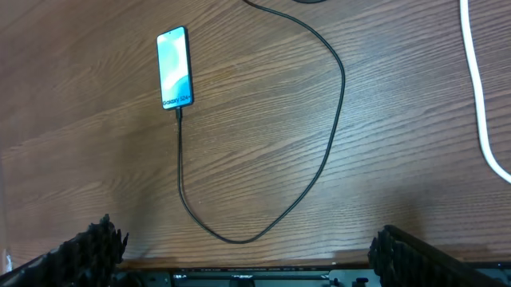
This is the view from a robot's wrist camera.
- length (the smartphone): 16 cm
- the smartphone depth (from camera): 52 cm
